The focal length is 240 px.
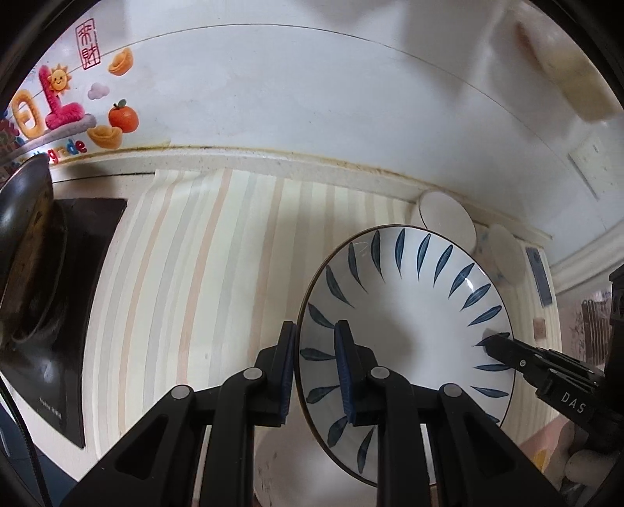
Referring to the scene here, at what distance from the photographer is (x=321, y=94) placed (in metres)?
0.234

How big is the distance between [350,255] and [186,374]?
0.200 m

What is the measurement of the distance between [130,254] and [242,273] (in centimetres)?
15.6

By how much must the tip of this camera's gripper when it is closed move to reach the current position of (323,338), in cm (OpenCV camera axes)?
(0.8, 0.6, 0.1)

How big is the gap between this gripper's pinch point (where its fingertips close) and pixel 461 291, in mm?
116

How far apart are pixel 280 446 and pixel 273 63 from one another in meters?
0.407

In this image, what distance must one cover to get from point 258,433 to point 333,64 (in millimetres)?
398

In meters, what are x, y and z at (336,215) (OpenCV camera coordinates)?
(0.038, -0.070, 0.333)

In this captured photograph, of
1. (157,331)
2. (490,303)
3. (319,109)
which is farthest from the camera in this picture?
(319,109)

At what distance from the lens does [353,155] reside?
1.047 ft

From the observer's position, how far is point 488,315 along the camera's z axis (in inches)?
5.41

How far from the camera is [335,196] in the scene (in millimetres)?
349

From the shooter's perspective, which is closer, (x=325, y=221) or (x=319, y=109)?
(x=319, y=109)

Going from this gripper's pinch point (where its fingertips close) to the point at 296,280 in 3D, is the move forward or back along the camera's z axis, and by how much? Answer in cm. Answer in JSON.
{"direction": "forward", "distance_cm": 14.7}

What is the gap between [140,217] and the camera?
0.889ft

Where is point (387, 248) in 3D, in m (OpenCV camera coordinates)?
(0.053, -0.011, 0.158)

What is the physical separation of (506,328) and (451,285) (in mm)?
56

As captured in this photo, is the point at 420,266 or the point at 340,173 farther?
the point at 340,173

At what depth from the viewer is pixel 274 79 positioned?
214 mm

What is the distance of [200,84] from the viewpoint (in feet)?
0.675

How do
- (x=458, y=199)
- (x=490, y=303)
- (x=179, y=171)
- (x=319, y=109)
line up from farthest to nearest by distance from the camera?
1. (x=458, y=199)
2. (x=179, y=171)
3. (x=319, y=109)
4. (x=490, y=303)

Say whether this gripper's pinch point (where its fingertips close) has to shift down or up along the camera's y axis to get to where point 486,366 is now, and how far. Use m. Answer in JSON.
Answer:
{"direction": "down", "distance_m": 0.037}

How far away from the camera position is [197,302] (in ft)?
0.794

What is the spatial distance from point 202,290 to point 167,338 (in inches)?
2.67

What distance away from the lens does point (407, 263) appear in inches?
6.28

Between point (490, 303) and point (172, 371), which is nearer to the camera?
point (490, 303)

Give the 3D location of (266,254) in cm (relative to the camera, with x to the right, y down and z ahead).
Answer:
(-5.2, -1.4, 28.5)
